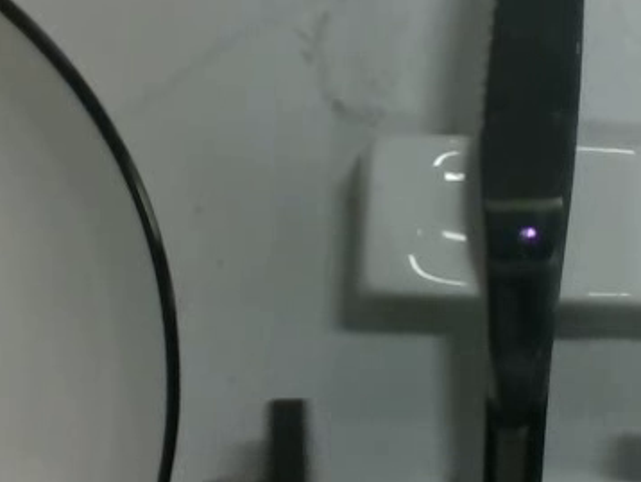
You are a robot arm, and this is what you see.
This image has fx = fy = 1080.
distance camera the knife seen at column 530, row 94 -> About 7.4 inches.
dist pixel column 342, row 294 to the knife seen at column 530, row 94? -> It comes to 2.1 inches.
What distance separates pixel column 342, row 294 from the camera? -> Roughly 8.3 inches from the viewpoint.
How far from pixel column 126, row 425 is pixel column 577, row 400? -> Just about 3.4 inches.
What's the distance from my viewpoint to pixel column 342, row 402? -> It's 8.2 inches away.
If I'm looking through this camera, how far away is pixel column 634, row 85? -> That's 8.4 inches.
